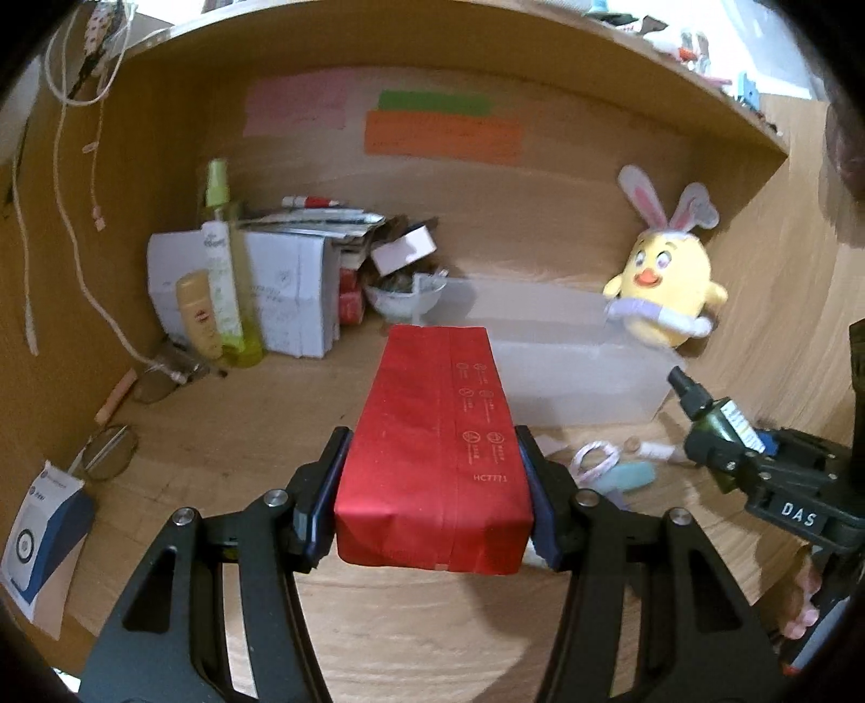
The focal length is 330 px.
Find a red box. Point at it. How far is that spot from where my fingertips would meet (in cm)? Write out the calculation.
Where the fingertips would meet: at (431, 435), depth ~ 13.1 cm
Red box: at (433, 489), depth ~ 8.4 cm
Ahead = object depth - fingertip depth = 8.4 - 13.1 = -4.7 cm
Right of the fingertips ~ 0.1 cm
Down from the fingertips ~ 0.3 cm
Distance = sqrt(ahead**2 + right**2 + down**2) = sqrt((-4.7)**2 + 0.1**2 + 0.3**2) = 4.7 cm
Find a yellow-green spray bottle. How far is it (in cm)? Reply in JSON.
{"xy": [223, 240], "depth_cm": 25.2}
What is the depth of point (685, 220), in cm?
36.8
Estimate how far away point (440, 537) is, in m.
0.077
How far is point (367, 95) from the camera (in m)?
0.337
